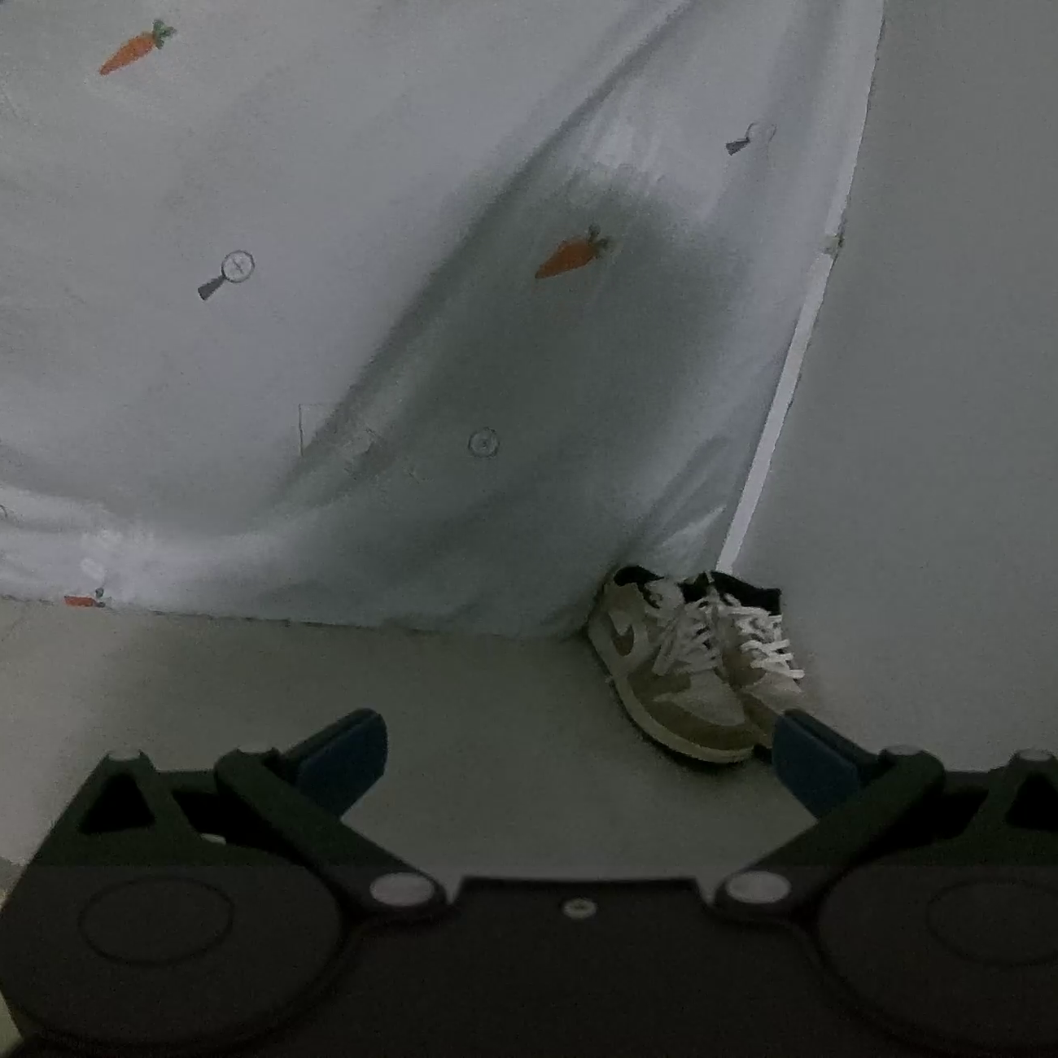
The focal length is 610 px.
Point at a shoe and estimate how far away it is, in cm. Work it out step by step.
Pixel: (650, 626)
Endpoints: (615, 686), (718, 652)
Apparent size = √((718 - 615)² + (686 - 652)²) = 108 px
Physical size ≈ 9.9 cm
Distance from the camera = focal length × physical size / apparent size = 610 × 9.9 / 108 = 55.9 cm
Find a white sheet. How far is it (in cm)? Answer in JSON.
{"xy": [397, 163], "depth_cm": 41.2}
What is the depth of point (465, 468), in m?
0.570
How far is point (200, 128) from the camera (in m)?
0.329
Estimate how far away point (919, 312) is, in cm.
45.8
